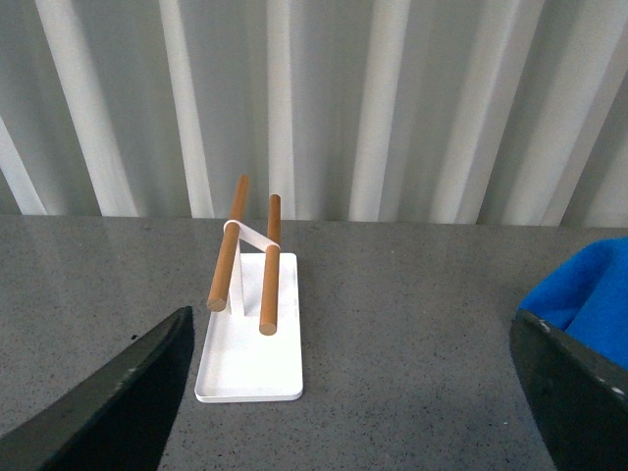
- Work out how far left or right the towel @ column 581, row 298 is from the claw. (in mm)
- Roughly 265 mm to the right for the towel @ column 581, row 298.
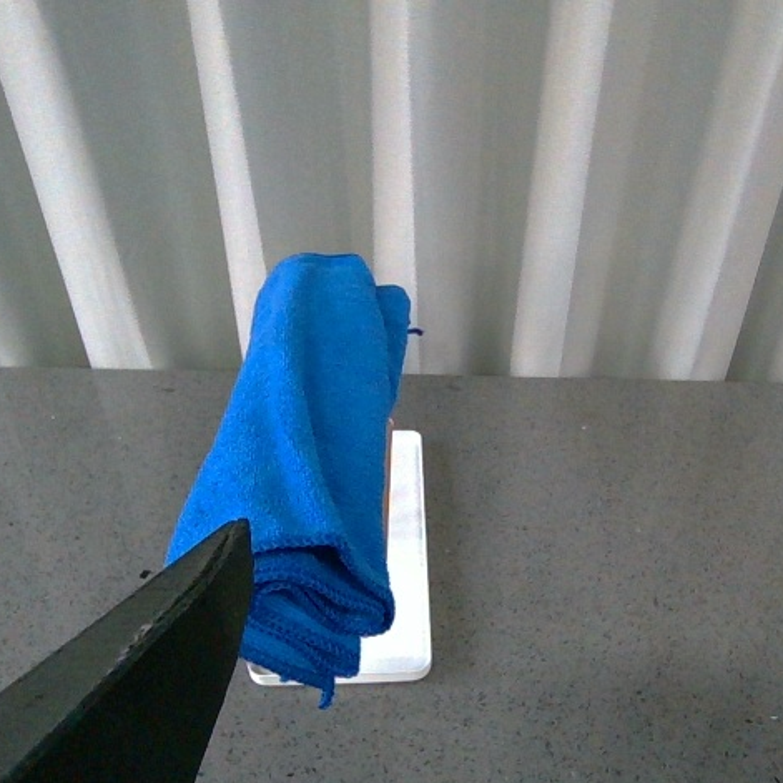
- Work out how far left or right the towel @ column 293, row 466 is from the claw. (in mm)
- Roughly 76 mm to the left for the towel @ column 293, row 466.
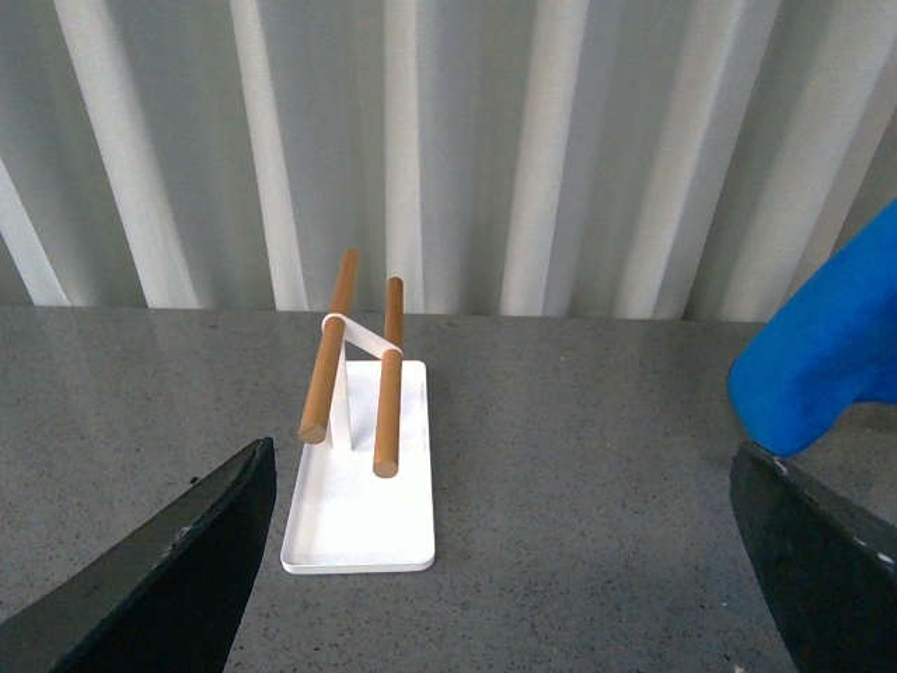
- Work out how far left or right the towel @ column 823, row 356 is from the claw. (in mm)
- Roughly 261 mm to the right for the towel @ column 823, row 356.
